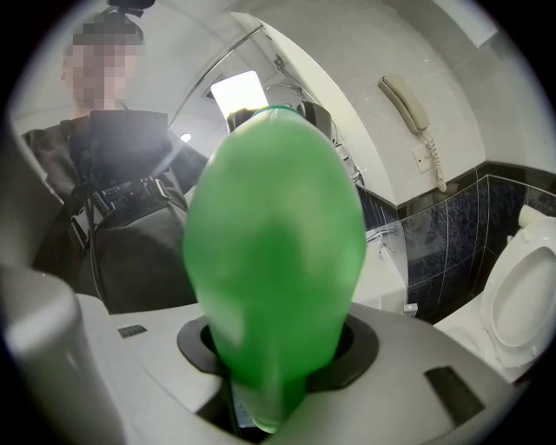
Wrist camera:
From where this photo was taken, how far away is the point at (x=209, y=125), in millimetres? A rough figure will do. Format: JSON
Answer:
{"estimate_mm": 1233}
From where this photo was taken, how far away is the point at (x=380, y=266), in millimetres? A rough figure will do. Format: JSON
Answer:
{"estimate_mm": 806}
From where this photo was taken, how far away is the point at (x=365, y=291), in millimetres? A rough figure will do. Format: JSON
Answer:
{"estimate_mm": 726}
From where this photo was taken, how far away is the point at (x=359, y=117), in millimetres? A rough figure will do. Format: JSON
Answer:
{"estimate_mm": 332}
